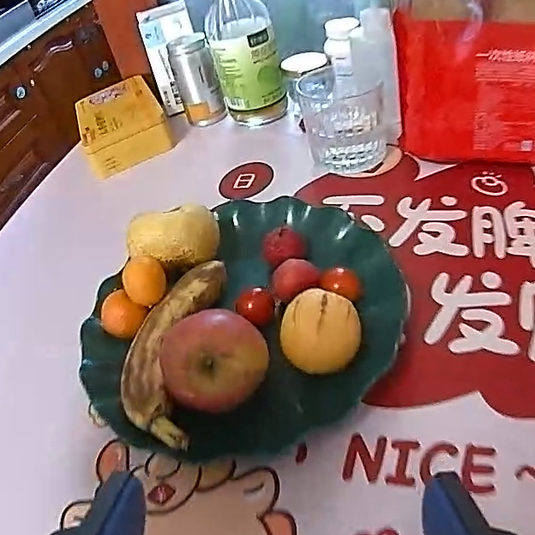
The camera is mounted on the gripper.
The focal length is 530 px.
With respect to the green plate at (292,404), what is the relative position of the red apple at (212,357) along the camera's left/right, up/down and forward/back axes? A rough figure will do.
left by 2 inches; up by 1 inch; back by 1 inch
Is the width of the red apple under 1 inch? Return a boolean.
false
